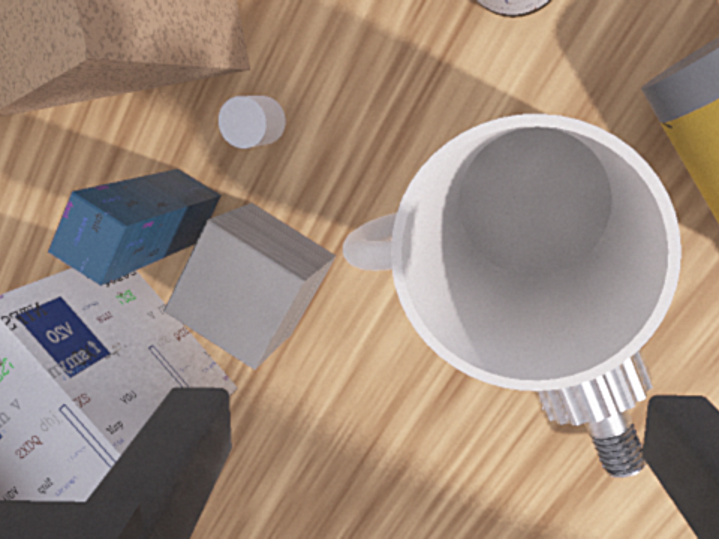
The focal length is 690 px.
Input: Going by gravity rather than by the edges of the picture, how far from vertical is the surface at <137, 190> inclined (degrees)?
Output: about 0°
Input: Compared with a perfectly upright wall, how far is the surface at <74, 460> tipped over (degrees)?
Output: about 90°
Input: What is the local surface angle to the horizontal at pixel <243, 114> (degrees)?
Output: about 0°
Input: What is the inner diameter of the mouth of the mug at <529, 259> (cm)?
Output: about 7.7 cm
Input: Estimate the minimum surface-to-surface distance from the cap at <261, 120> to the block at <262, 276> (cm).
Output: about 2.9 cm
